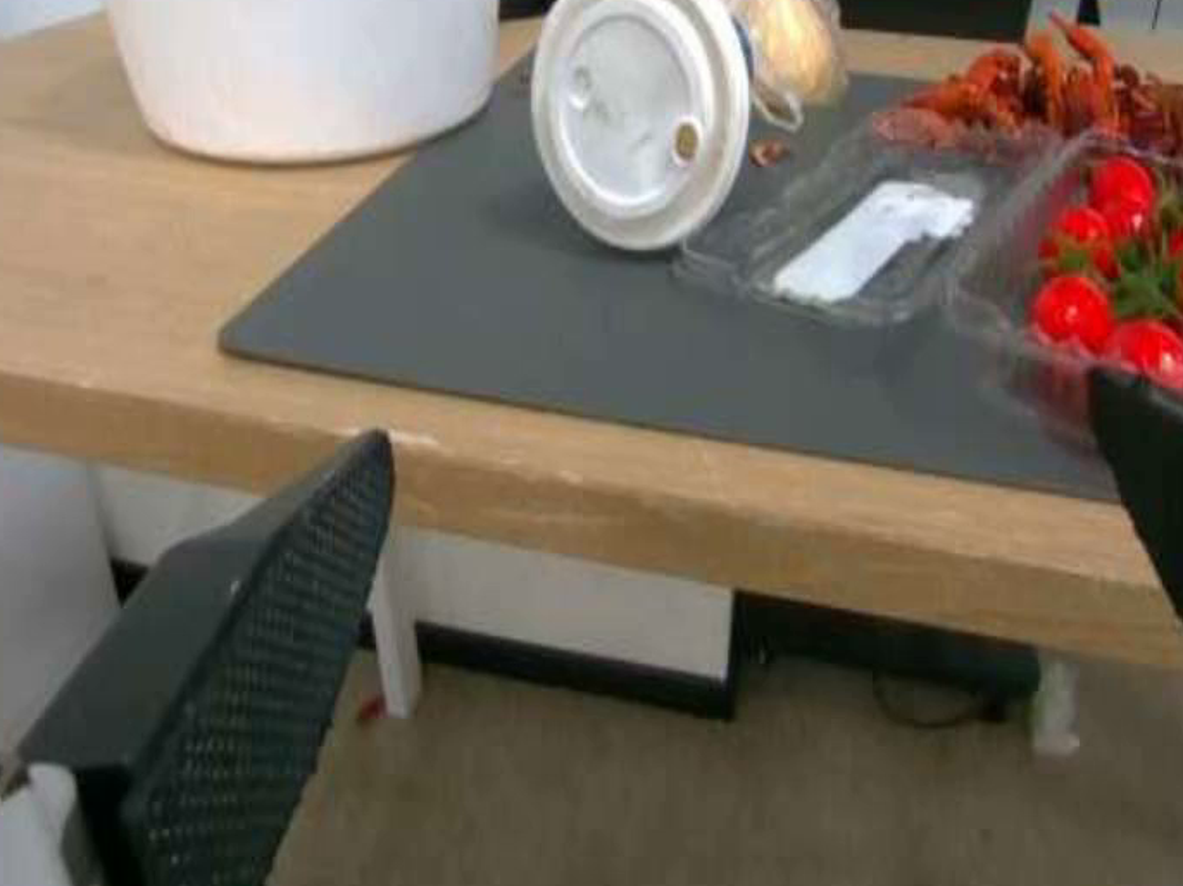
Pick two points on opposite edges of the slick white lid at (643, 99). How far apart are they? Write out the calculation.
Actual size ≈ 9.0 cm
Opposite edges: (530, 99), (752, 99)
Size in the image = 752 - 530 = 222 px
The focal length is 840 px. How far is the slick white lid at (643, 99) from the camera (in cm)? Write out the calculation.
Depth = focal length × actual size / size in the image = 840 × 9.0 / 222 = 34.1 cm
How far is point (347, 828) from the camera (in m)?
1.052
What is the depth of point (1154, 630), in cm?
21.9
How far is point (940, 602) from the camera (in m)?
0.230
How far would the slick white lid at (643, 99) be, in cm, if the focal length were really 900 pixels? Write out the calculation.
Depth = focal length × actual size / size in the image = 900 × 9.0 / 222 = 36.5 cm
